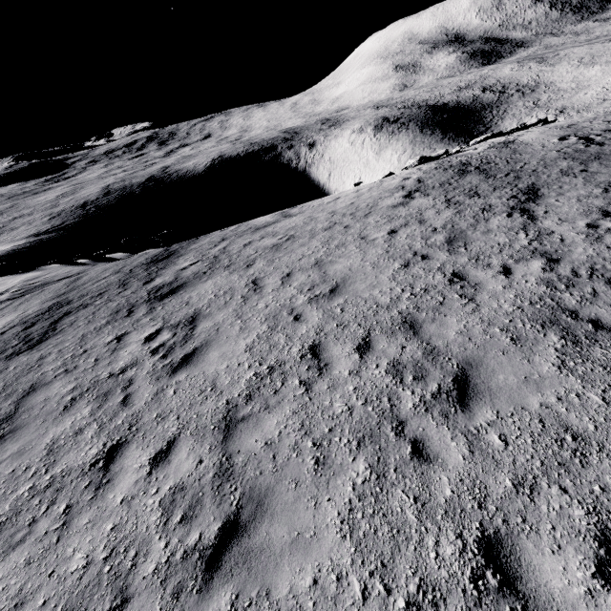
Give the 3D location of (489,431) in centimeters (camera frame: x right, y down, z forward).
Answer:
(258, 178, 429)

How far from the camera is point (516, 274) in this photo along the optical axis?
7.13m

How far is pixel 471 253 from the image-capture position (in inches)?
328

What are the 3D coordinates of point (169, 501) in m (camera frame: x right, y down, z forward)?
(-1.98, 2.86, 4.46)

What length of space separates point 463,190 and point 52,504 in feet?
49.8

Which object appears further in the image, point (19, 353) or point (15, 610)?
point (19, 353)

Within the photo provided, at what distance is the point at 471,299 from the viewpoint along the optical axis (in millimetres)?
6742

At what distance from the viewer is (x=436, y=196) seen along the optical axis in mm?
12648

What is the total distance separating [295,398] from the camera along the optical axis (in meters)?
5.52

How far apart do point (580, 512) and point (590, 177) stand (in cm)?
1233

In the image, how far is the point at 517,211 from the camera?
32.2ft

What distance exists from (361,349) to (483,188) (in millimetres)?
10142

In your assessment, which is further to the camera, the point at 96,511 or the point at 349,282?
the point at 349,282

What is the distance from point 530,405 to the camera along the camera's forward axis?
4.48 m

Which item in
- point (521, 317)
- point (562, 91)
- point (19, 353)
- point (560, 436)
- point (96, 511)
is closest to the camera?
point (560, 436)

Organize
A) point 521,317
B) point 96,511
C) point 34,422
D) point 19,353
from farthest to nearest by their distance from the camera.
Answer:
point 19,353
point 34,422
point 521,317
point 96,511

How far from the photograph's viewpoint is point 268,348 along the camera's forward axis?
6.84 metres

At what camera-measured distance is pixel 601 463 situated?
3.70 metres

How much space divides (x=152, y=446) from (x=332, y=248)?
7.75 m

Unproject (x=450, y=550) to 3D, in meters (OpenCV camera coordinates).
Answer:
(1.58, 2.68, 3.34)

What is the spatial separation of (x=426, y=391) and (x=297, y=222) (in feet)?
33.9

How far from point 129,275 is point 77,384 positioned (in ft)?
21.7
